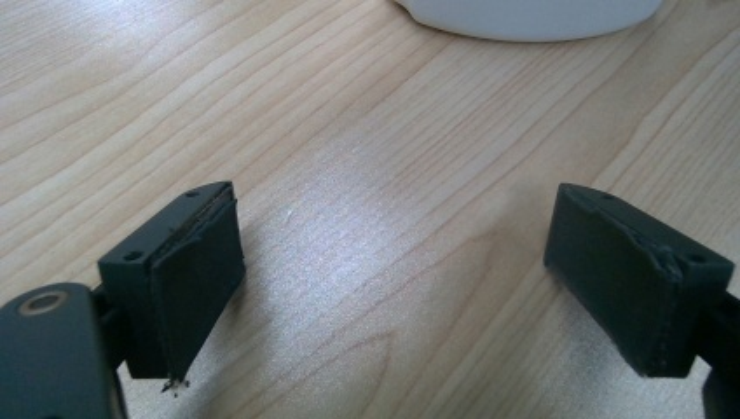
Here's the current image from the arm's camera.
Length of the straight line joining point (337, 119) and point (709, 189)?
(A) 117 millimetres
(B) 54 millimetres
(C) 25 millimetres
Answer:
(A)
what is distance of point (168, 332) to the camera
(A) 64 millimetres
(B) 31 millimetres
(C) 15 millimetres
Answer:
(A)
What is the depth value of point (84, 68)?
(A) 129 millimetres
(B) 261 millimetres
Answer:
(A)
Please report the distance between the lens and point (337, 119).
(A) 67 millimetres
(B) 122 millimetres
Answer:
(B)
